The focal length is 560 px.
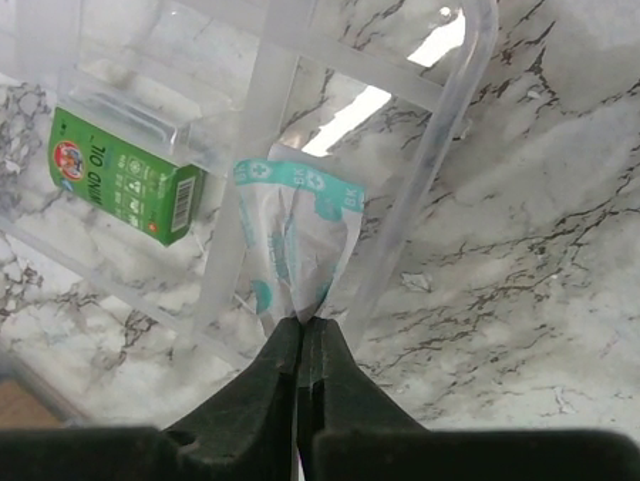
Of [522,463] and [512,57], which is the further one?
[512,57]

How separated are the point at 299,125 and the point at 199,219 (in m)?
0.06

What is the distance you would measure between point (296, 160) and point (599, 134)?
89mm

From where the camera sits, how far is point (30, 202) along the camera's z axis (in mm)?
264

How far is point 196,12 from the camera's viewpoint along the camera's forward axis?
192 mm

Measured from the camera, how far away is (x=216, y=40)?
19.3cm

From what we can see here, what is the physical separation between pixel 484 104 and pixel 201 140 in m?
0.10

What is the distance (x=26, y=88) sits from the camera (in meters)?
0.24

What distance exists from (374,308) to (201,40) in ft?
0.37

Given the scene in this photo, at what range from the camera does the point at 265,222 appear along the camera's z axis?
132 mm

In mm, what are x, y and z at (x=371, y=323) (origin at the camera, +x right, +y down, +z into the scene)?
(20, 31, 211)

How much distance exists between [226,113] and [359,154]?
51 millimetres

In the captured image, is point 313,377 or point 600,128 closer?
point 313,377

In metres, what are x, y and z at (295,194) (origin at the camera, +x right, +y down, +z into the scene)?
(-0.006, -0.010, 0.128)

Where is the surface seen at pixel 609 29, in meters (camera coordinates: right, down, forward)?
(0.076, -0.055, 0.146)

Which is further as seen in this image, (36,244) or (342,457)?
(36,244)

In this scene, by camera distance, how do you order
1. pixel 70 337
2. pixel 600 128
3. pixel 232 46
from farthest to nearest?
1. pixel 70 337
2. pixel 232 46
3. pixel 600 128

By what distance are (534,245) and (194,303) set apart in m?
0.14

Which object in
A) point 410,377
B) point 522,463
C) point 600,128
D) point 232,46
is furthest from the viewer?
point 410,377

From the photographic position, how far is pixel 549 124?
0.16m

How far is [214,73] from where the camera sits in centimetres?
19.8

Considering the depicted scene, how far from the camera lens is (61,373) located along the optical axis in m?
0.31

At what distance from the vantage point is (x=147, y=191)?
0.20 metres
